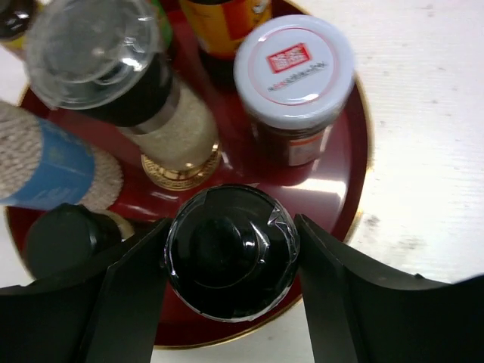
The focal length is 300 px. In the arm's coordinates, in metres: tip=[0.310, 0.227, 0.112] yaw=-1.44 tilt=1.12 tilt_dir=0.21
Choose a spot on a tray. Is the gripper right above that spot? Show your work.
Tray: at (321, 189)
Where the gripper would land: (233, 222)
Error right in the picture ≈ 0.053 m
Error up in the picture ≈ 0.033 m
Picture right, in the arm's axes = (cos(yaw), sin(yaw)) = (cos(-1.44), sin(-1.44)) = (0.130, -0.991)
Picture up, in the arm's axes = (-sin(yaw), cos(yaw)) = (0.991, 0.130)
Move = error right × picture right + error up × picture up = 0.053 × (0.130, -0.991) + 0.033 × (0.991, 0.130) = (0.040, -0.048) m
Goal = tip + move = (0.310, 0.227) + (0.040, -0.048) = (0.350, 0.179) m
Distance to move = √(0.040² + (-0.048)²) = 0.062 m
Lined up (within 0.02 m)? 0.062 ≥ 0.02, so no
